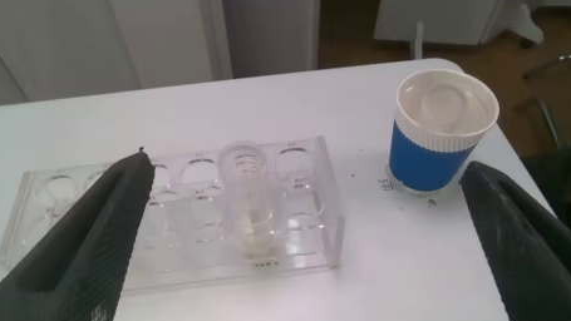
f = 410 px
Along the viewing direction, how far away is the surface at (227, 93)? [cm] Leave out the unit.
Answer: 46.8
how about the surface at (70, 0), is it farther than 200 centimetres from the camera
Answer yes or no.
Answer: no
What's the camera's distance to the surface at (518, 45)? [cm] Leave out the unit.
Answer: 166.9
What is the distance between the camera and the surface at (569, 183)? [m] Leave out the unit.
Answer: 1.058
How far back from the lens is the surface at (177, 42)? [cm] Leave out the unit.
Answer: 108.3
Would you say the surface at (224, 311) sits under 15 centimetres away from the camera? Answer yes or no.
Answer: no
